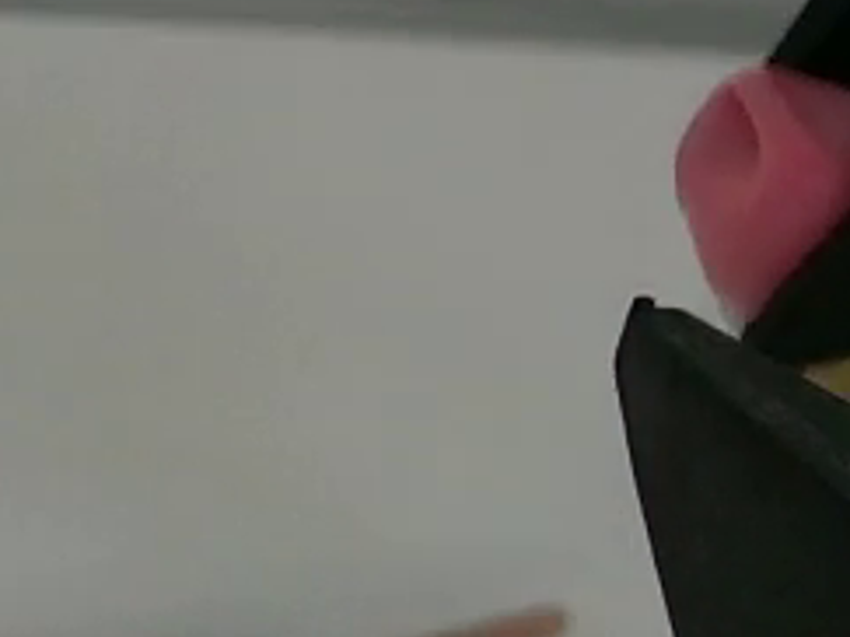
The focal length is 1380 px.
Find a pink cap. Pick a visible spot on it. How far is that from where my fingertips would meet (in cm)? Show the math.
Where the fingertips would meet: at (220, 342), depth ≈ 14.9 cm
Pink cap: at (785, 148), depth ≈ 26.4 cm
Ahead = object depth - fingertip depth = 26.4 - 14.9 = 11.5 cm
Right of the fingertips ≈ 10.4 cm
Down from the fingertips ≈ -2.3 cm
Total distance = √(ahead² + right² + down²) = √(11.5² + 10.4² + (-2.3)²) = 15.7 cm
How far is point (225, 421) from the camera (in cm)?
55.1
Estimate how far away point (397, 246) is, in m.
0.653
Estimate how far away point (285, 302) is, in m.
0.607
